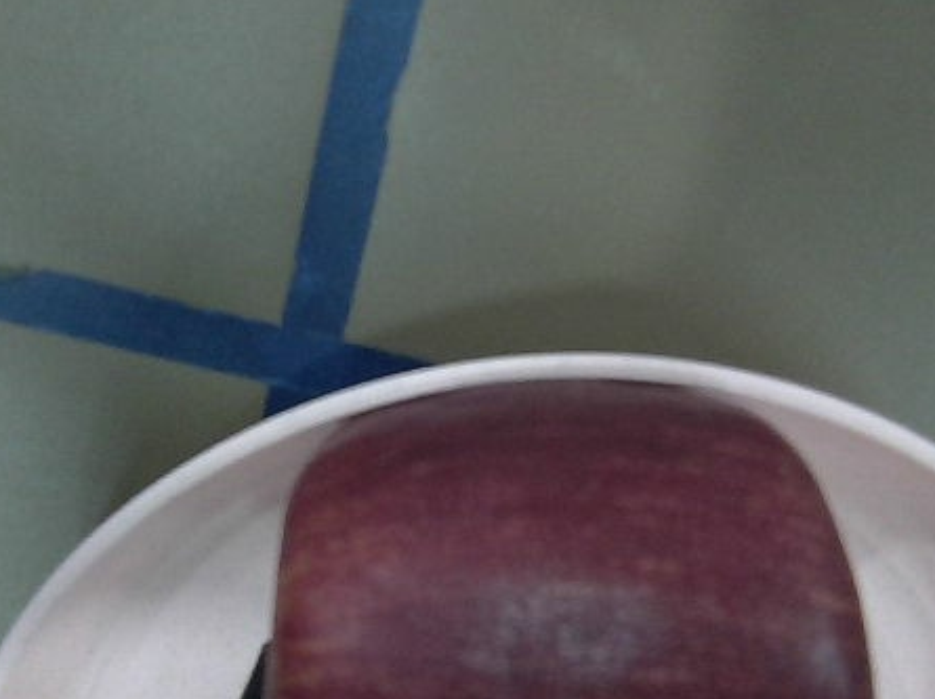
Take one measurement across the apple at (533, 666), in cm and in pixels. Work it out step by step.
Actual size ≈ 6.7 cm
Endpoints: (269, 666), (868, 666)
Apparent size = 868 − 269 = 599 px
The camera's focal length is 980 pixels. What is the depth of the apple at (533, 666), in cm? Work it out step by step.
Depth = focal length × actual size / apparent size = 980 × 6.7 / 599 = 11.0 cm
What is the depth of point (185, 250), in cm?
15.0
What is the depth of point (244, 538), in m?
0.155
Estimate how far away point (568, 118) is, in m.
0.143
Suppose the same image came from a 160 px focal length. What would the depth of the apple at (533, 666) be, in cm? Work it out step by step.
Depth = focal length × actual size / apparent size = 160 × 6.7 / 599 = 1.8 cm
